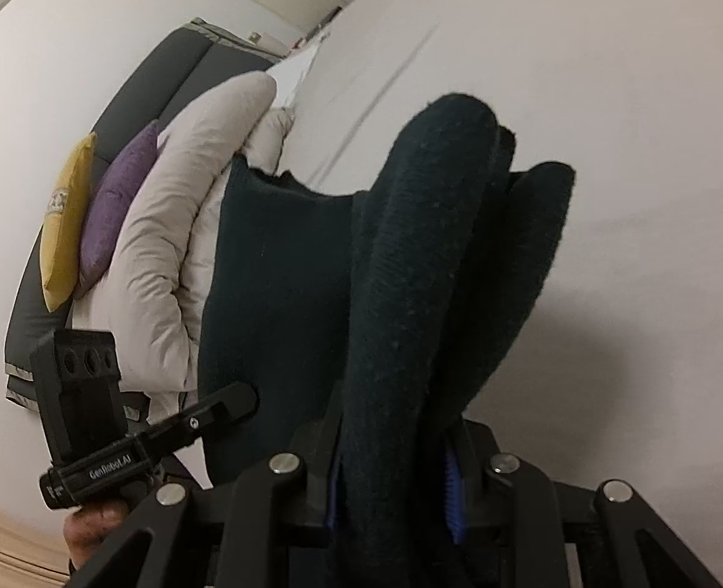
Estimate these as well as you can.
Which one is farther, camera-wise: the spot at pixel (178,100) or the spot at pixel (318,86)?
spot at pixel (178,100)
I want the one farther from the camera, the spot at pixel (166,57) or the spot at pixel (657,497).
spot at pixel (166,57)
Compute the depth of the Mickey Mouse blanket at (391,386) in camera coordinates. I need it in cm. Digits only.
No Mickey Mouse blanket in this image
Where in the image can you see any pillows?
(159,247)
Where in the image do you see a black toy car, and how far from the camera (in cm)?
Not in view
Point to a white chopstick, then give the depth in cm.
No white chopstick in view
